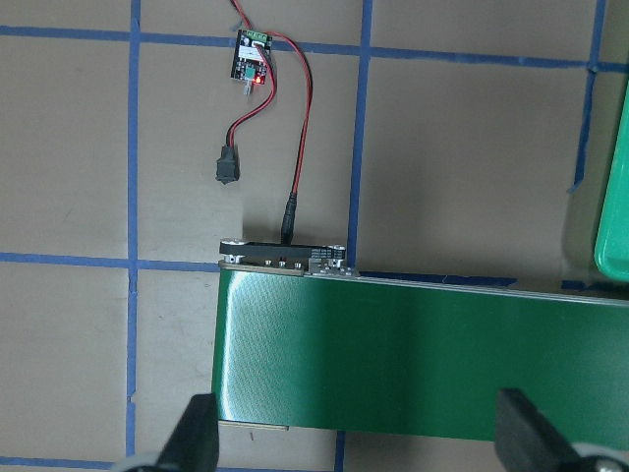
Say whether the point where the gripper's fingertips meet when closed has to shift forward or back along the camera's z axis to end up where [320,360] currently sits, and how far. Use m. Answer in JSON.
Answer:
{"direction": "forward", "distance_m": 0.276}

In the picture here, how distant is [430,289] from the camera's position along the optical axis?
433mm

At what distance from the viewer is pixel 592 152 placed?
0.498 meters

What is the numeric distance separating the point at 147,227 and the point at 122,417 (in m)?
0.221

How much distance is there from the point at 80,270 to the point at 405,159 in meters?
0.377

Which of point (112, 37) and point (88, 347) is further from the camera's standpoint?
point (88, 347)

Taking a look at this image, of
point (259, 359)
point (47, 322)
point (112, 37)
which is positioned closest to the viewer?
point (259, 359)

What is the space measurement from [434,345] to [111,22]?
1.524 feet

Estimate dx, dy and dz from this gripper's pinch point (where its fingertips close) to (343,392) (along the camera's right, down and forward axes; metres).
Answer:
(0.013, 0.092, 0.280)

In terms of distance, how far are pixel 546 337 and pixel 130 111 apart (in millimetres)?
481

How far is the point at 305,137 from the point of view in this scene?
489 millimetres

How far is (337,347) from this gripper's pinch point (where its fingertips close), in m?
0.280

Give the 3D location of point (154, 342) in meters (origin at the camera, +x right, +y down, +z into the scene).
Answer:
(-0.182, 0.118, 0.512)

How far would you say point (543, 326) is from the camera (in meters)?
0.439

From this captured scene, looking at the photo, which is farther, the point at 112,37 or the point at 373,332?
the point at 112,37

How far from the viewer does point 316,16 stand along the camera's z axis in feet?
1.562

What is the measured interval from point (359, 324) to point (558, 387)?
0.207m

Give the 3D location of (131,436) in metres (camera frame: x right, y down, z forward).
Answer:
(-0.214, 0.228, 0.523)

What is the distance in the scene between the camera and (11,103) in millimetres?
480

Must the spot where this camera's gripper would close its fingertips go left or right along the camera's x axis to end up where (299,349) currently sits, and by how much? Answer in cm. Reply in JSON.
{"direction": "left", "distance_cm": 2.9}

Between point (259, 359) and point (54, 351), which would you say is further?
point (54, 351)

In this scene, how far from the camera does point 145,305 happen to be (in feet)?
1.663

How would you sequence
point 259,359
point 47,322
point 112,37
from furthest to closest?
point 47,322 > point 112,37 > point 259,359

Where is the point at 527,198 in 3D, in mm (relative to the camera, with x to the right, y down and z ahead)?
(232, -44, 503)

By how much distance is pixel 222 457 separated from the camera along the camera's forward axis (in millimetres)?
528

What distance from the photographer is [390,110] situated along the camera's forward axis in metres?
0.489

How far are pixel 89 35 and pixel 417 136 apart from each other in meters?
0.360
